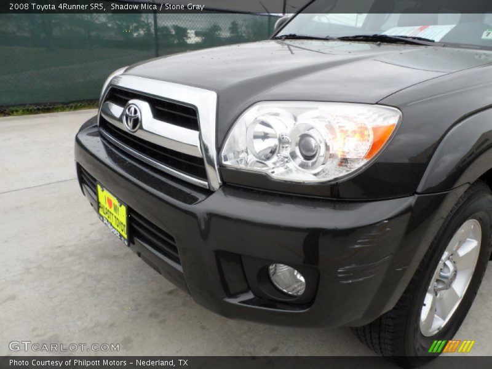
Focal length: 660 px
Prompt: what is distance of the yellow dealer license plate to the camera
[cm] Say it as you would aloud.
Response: Two hundred twenty centimetres.

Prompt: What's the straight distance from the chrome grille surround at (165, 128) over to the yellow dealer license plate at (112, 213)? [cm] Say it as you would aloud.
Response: Forty-one centimetres.

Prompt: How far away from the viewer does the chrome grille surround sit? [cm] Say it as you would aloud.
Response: One hundred ninety-seven centimetres.

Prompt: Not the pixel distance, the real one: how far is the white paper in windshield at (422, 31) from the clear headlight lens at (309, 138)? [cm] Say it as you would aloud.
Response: Ninety-seven centimetres.

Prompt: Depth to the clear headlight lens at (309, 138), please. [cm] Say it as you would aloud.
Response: One hundred seventy-four centimetres.

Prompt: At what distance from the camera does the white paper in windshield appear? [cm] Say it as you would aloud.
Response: Two hundred forty-five centimetres.

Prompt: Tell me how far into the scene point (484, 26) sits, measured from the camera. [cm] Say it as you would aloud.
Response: Two hundred thirty-seven centimetres.

